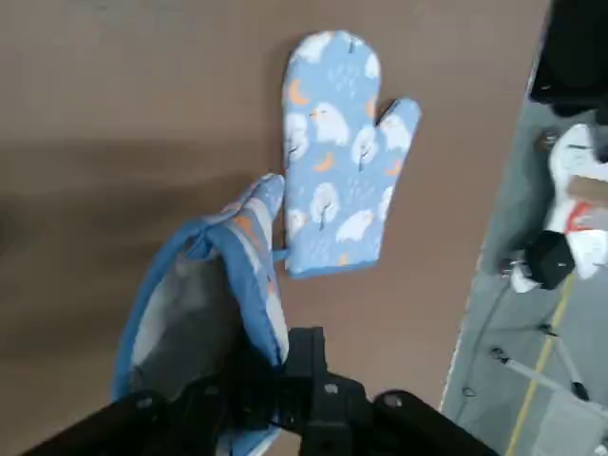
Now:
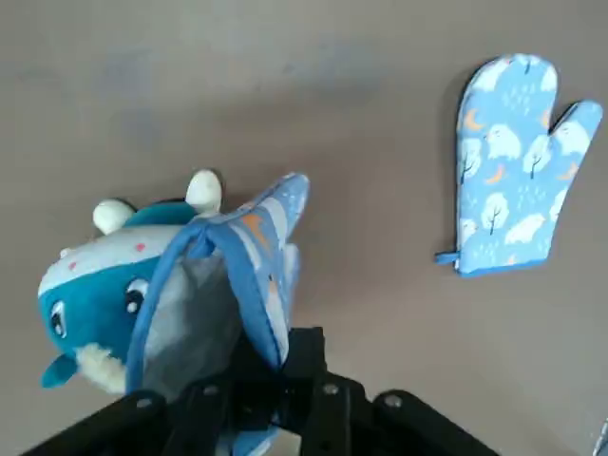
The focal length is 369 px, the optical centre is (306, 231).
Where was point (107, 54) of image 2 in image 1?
out of view
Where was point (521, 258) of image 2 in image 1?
[353, 258]
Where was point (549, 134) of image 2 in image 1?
[375, 126]
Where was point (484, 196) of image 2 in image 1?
[312, 184]
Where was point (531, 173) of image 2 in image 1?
[359, 164]
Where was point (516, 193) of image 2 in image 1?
[346, 185]
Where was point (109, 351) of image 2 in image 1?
out of view
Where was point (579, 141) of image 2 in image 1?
[401, 135]
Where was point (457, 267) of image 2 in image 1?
[287, 266]
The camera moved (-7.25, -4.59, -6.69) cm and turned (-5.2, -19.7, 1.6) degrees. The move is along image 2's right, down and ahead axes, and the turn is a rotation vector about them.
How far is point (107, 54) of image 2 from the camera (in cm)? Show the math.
Same point in image 1: out of view, so can't triangulate
Depth ≈ 33.2 cm
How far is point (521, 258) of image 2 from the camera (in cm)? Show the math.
Same point in image 1: (353, 258)
Lens distortion: small
Without the rotation = (353, 258) rotated by (5.2, 19.7, -1.6) degrees = (494, 222)
Parallax in y = 222 − 258 = -36 px
Pixels from centre = 222 − 231 = -9 px
Depth = (focal length × move down − pixels from centre × move ahead) ÷ parallax = (369 × (-4.59) − (-9) × (-6.69)) ÷ (-36) = (-1693.71 − 60.21) ÷ (-36) = -1753.92 ÷ (-36) = 48.7 cm
